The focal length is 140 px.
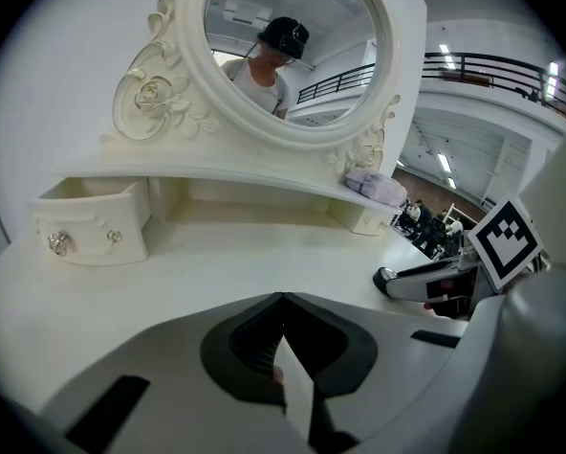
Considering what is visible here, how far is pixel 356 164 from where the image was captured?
0.349 meters

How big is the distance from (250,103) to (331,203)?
0.306 meters

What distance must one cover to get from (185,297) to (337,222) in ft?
1.147

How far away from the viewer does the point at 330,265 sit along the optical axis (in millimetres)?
209

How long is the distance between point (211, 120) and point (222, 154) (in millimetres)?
65

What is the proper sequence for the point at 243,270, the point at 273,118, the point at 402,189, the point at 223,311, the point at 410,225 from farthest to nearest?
1. the point at 410,225
2. the point at 402,189
3. the point at 273,118
4. the point at 243,270
5. the point at 223,311

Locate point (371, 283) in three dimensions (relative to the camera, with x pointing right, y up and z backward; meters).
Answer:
(0.137, -0.087, -0.197)

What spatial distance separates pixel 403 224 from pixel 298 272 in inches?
197.70

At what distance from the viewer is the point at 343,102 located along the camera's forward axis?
3167 mm

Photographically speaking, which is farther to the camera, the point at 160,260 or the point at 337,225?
the point at 337,225

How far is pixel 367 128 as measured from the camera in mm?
299

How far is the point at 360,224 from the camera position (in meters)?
0.323

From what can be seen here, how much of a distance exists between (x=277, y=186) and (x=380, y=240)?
1.058 ft

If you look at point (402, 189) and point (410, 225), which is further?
point (410, 225)

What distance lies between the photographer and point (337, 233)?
0.311 m

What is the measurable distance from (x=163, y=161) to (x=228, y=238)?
0.134m

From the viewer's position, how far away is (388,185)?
0.291 m

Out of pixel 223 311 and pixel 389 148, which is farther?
pixel 389 148

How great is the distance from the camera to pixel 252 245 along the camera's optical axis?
0.200 metres

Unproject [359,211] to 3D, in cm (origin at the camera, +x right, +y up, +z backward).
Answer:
(17.8, 3.6, -31.5)

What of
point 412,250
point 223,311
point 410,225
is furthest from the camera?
point 410,225

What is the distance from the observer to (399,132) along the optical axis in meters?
0.377

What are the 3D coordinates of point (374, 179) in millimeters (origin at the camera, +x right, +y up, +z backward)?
(207, 106, -287)
